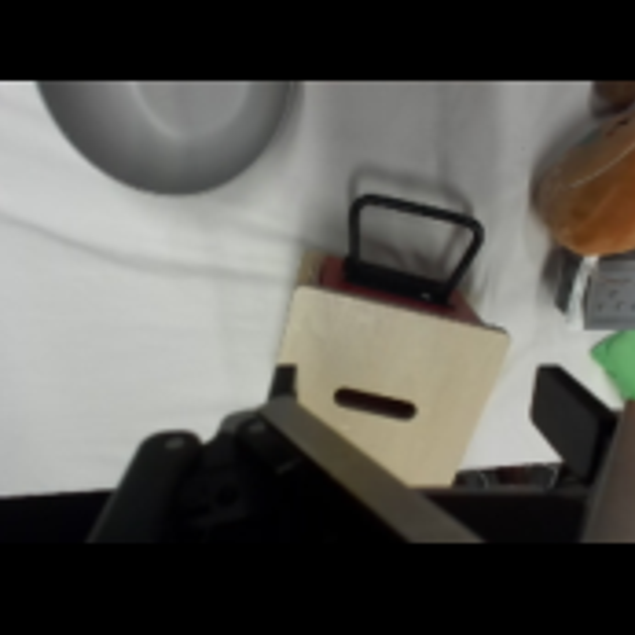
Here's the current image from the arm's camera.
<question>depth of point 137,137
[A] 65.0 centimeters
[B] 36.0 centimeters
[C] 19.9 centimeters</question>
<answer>B</answer>
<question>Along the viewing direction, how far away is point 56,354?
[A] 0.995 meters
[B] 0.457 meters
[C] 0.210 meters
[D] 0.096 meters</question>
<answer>B</answer>
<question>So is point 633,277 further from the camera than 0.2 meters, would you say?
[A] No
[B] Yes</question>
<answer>B</answer>
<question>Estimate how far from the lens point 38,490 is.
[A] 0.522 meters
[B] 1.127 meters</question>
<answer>A</answer>
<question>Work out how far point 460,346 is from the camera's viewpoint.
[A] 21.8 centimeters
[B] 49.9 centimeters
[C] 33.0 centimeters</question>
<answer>C</answer>
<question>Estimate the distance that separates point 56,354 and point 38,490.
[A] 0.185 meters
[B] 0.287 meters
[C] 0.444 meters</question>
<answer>A</answer>
